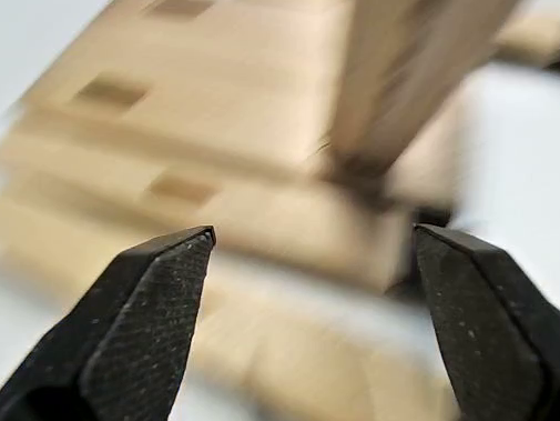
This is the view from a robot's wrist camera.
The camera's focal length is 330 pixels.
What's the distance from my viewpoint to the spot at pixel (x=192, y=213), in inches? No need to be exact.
About 6 inches from the camera.
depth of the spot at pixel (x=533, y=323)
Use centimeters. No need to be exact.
Close to 5 centimeters.
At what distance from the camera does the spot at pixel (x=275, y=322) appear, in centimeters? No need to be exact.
13 centimeters, roughly.
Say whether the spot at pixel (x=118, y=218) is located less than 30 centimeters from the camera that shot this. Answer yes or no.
yes
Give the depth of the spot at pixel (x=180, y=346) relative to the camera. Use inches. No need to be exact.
Looks like 3 inches.
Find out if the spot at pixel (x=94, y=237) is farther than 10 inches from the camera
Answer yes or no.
no
